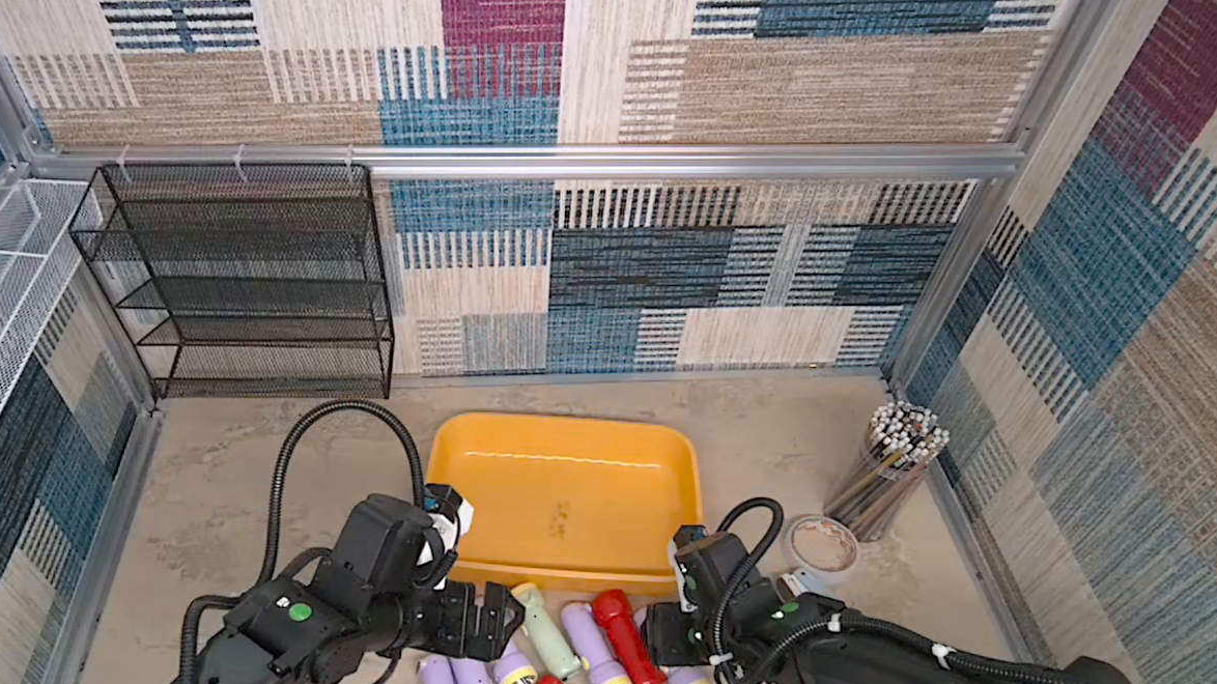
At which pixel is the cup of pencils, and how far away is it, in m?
(903, 437), 0.902 m
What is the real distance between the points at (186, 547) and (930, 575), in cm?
96.7
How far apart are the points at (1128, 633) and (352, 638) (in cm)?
81.7
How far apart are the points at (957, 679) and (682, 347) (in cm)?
78.3
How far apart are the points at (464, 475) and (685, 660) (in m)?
0.419
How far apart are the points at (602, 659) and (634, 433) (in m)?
0.314
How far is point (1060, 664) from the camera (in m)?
0.930
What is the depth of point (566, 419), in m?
1.162
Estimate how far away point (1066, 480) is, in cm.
91.1
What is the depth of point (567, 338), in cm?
121.9
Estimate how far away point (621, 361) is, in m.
1.252
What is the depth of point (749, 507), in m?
0.811
